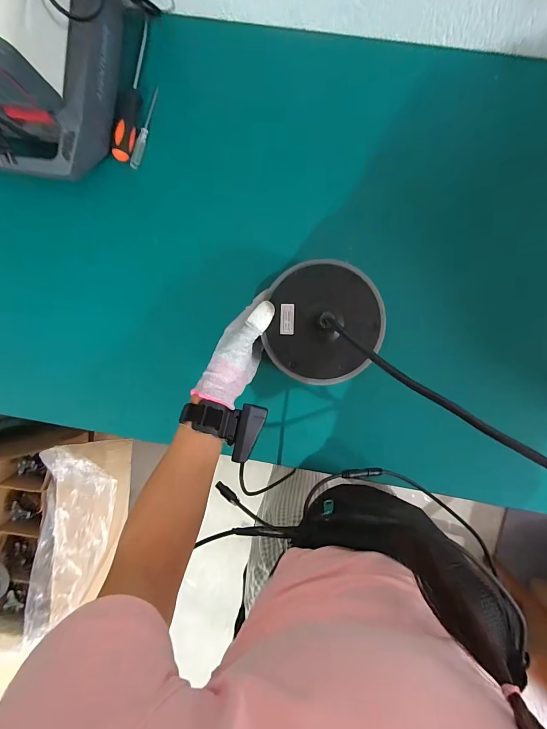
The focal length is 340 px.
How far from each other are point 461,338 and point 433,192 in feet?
0.778

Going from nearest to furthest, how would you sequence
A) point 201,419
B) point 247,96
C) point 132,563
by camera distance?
point 132,563 < point 201,419 < point 247,96

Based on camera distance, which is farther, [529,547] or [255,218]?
[529,547]

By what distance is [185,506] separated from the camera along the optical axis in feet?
1.092

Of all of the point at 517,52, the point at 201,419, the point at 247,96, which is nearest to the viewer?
the point at 201,419

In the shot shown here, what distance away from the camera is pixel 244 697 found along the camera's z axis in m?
0.140

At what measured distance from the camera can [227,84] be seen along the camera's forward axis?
52.8 centimetres

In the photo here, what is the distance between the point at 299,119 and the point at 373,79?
126 mm

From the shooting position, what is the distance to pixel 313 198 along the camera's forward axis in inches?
24.05

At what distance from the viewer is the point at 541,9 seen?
1.278ft

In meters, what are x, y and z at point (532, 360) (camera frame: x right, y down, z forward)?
(0.352, -0.006, 0.459)

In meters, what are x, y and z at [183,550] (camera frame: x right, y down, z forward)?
(-0.087, 0.179, 0.326)

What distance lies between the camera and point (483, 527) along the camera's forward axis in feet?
4.178

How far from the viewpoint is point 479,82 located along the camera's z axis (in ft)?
1.568

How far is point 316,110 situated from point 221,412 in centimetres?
52.8

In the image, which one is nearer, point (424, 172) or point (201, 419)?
point (201, 419)

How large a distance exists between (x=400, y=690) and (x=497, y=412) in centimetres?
43.5

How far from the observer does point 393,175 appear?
0.567m

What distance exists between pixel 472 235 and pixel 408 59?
0.281 meters

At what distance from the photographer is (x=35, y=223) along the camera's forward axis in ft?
1.654

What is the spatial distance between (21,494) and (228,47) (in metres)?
1.144

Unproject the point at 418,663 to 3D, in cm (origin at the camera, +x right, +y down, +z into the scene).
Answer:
(7.5, 15.5, 17.5)

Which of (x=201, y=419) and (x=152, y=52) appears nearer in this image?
(x=201, y=419)
